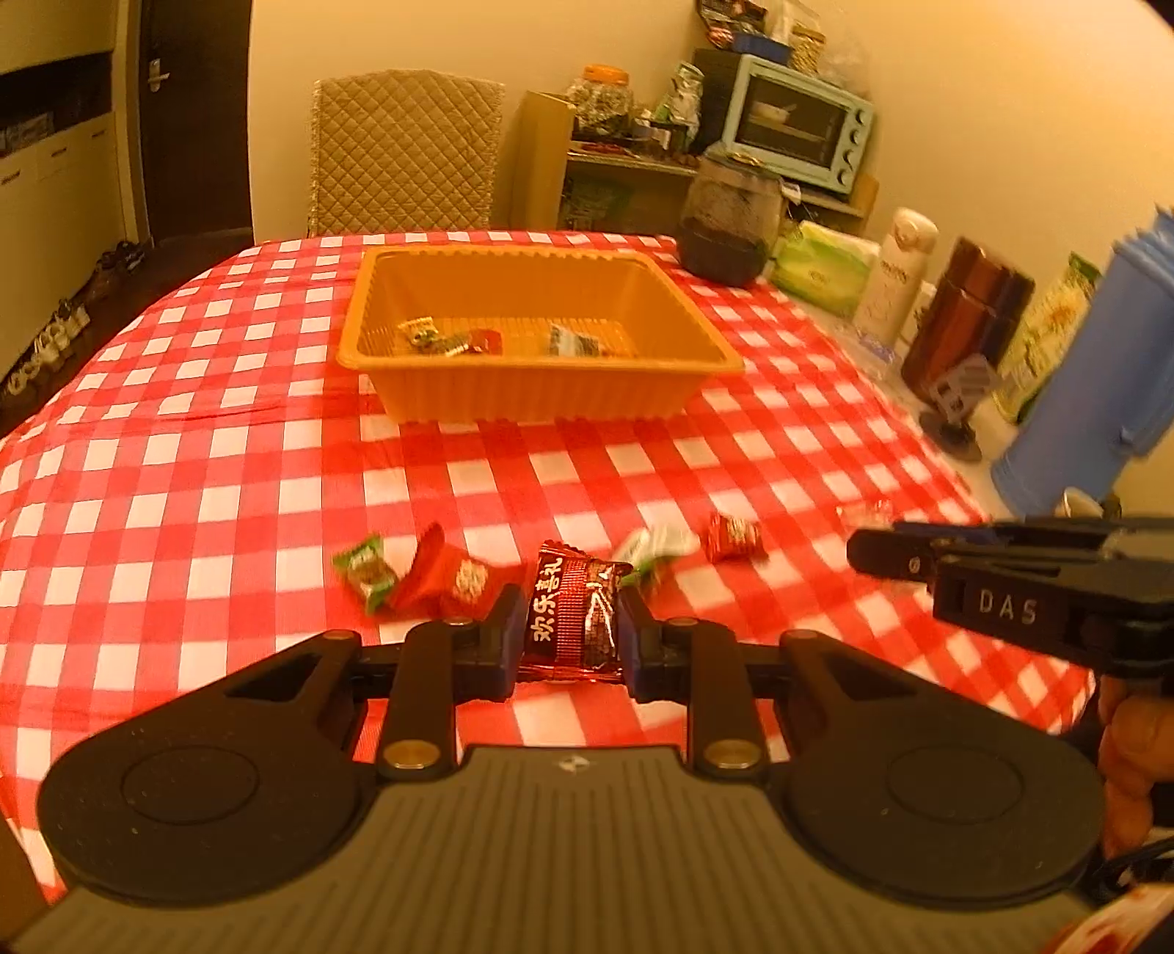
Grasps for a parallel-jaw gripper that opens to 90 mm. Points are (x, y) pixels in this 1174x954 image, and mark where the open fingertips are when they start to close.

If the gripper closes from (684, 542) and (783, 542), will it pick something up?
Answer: No

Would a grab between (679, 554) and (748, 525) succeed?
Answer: No

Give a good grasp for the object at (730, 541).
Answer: [[726, 501], [745, 589]]

